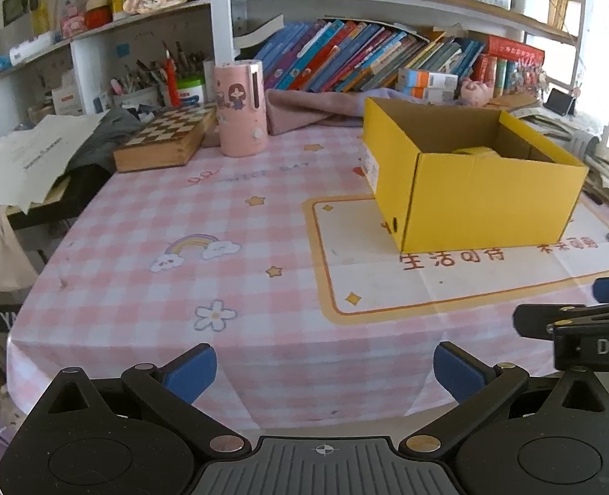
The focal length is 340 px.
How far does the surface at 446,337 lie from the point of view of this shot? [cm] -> 27.6 cm.
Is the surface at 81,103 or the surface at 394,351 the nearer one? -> The surface at 394,351 is closest.
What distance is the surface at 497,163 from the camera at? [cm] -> 28.3 cm from the camera.
